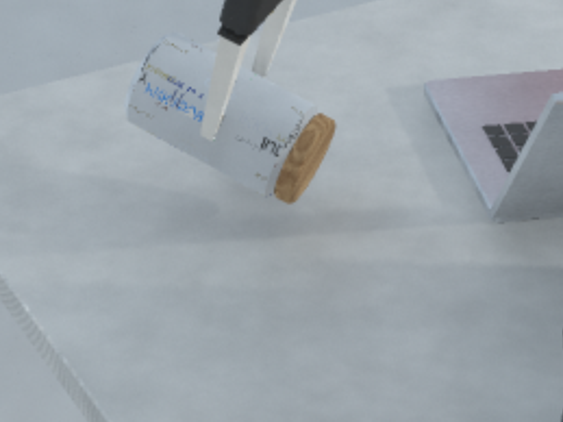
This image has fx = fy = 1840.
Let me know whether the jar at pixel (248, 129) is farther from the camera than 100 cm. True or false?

True

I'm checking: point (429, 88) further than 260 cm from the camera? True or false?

False

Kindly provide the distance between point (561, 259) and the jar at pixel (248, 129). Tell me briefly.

A string stretched from point (561, 259) to the jar at pixel (248, 129) would measure 26 cm.

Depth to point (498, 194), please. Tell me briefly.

The camera is separated from point (498, 194) by 145 cm.

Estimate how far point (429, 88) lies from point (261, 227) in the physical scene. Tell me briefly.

From point (261, 227) to point (429, 88) it is 25 cm.

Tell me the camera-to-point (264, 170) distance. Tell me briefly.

Point (264, 170) lies at roughly 142 cm from the camera.

